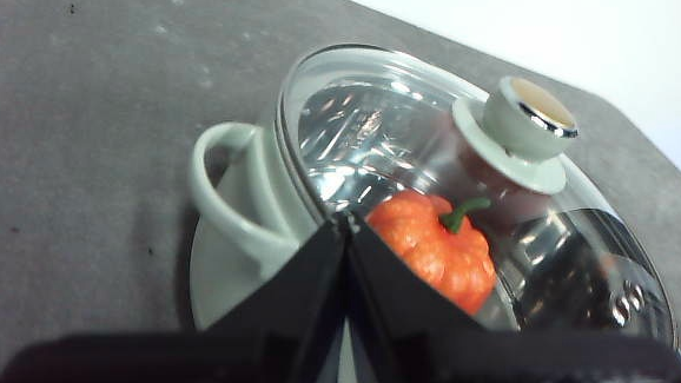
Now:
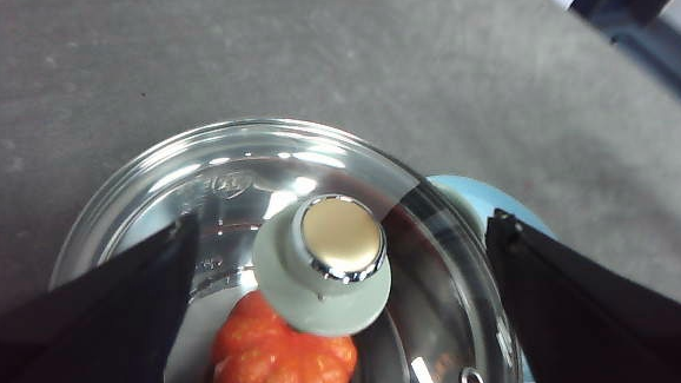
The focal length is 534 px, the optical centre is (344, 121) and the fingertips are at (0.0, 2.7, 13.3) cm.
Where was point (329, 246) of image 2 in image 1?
[532, 104]
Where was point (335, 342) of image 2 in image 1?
[480, 252]
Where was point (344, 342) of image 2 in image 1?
[486, 258]
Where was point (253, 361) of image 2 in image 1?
[410, 226]
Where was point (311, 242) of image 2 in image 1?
[518, 95]
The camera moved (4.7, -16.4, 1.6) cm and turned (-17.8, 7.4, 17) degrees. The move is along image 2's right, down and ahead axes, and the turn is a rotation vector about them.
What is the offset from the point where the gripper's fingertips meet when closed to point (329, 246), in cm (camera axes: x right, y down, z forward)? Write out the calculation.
Same point in image 1: (532, 104)
Lens distortion: small
Corrected for the turn = (532, 104) rotated by (17.8, -7.4, -17) degrees = (430, -111)
Shift in y = -111 - 246 = -357 px
Pixels from centre = -111 - 121 = -232 px
Depth = (focal length * move down - pixels from centre * move ahead) / shift = (534 * (-16.4) - (-232) * 1.6) / (-357) = (-8757.6 - (-371.2)) / (-357) = -8386.4 / (-357) = 23.5 cm
Right of the camera = (x - centre x) * depth / focal length = (329 - 344) * 23.5 / 534 = -0.7 cm
Down from the camera = (y - centre y) * depth / focal length = (246 - 121) * 23.5 / 534 = 5.5 cm
From the fingertips = (right, down, depth) - fingertips = (-0.7, 5.5, 23.5) - (0.0, 2.7, 13.3) = (-0.7, 2.8, 10.2) cm
Between the fingers? no
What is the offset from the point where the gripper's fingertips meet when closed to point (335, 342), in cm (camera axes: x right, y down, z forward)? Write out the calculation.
Same point in image 1: (480, 252)
Lens distortion: small
Corrected for the turn = (480, 252) rotated by (17.8, -7.4, -17) degrees = (414, 51)
Shift in y = 51 - 342 = -291 px
Pixels from centre = 51 - 121 = -70 px
Depth = (focal length * move down - pixels from centre * move ahead) / shift = (534 * (-16.4) - (-70) * 1.6) / (-291) = (-8757.6 - (-112)) / (-291) = -8645.6 / (-291) = 29.7 cm
Right of the camera = (x - centre x) * depth / focal length = (335 - 344) * 29.7 / 534 = -0.5 cm
Down from the camera = (y - centre y) * depth / focal length = (342 - 121) * 29.7 / 534 = 12.3 cm
From the fingertips = (right, down, depth) - fingertips = (-0.5, 12.3, 29.7) - (0.0, 2.7, 13.3) = (-0.5, 9.6, 16.4) cm
Between the fingers? no
